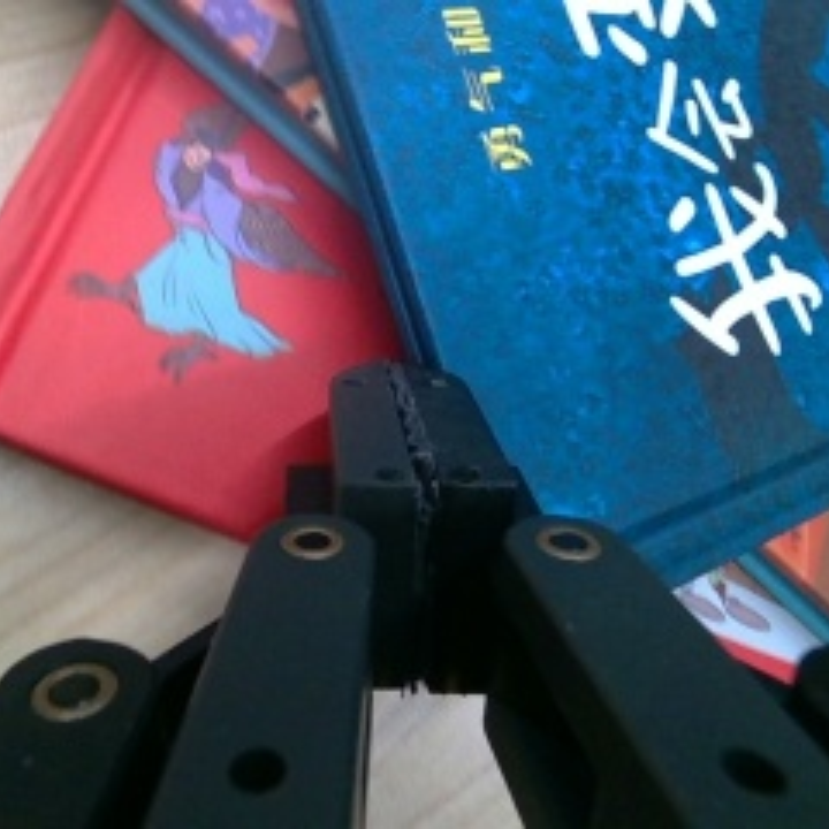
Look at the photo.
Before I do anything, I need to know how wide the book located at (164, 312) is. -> I'd estimate 2.0 inches.
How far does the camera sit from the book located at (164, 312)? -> 4.1 inches from the camera.
